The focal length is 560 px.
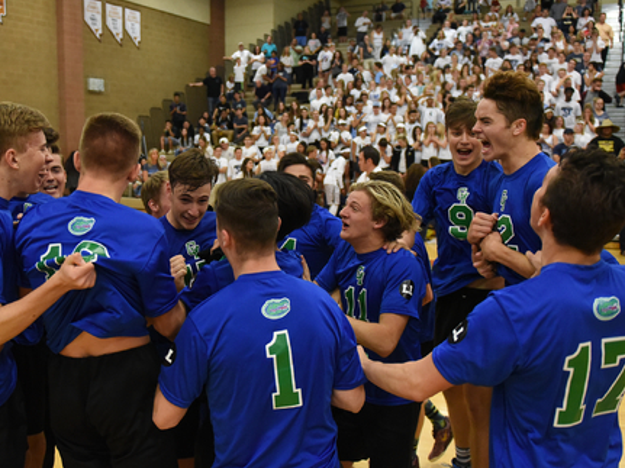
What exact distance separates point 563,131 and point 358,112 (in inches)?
198

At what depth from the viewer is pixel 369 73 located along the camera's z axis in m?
17.0

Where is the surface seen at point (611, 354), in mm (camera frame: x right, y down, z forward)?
(843, 340, 1704)

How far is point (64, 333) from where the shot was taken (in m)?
1.91

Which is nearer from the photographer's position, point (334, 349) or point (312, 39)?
point (334, 349)

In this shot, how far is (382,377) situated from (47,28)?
17.1 m

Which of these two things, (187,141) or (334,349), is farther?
(187,141)

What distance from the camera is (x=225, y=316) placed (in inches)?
68.7

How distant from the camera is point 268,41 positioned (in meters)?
20.0

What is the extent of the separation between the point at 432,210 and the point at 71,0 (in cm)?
1611

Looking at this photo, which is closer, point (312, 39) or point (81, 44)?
point (81, 44)

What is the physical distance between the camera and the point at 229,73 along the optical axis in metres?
20.8

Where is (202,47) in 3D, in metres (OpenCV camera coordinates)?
(-4.29, -7.27, 21.30)

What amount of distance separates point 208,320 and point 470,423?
2.00 meters

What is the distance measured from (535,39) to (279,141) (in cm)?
753

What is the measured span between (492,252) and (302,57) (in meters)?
18.6

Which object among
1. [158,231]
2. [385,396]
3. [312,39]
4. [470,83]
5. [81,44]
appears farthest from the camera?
[312,39]

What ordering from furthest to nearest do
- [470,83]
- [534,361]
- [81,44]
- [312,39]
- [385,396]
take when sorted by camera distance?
[312,39] → [81,44] → [470,83] → [385,396] → [534,361]

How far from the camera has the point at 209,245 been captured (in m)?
2.80

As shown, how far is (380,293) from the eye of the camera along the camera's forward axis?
2.45 metres

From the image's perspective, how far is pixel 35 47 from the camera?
15.2 meters

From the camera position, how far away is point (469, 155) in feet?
10.9

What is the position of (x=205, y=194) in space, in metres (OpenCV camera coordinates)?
(-0.53, -0.19, 2.70)
